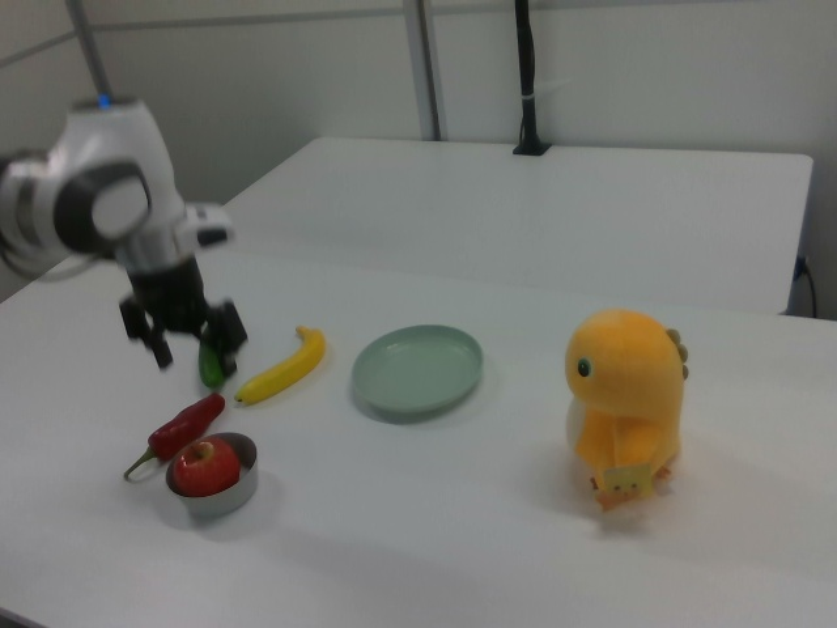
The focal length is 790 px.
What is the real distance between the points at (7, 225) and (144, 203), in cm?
12.4
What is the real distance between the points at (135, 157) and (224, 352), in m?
0.26
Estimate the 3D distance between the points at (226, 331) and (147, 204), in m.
0.19
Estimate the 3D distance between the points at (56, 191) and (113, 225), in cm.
5.7
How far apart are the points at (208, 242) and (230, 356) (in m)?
0.15
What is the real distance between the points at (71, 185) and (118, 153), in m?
0.07
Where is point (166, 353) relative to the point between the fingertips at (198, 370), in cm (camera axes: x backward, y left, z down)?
-0.7, 4.1, -2.1
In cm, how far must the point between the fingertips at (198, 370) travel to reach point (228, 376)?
5.1
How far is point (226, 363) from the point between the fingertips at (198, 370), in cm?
5.8
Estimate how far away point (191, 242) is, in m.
0.86
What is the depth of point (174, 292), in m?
0.88
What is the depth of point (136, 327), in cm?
96.1
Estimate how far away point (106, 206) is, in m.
0.74
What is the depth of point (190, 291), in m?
0.90
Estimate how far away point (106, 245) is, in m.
0.75
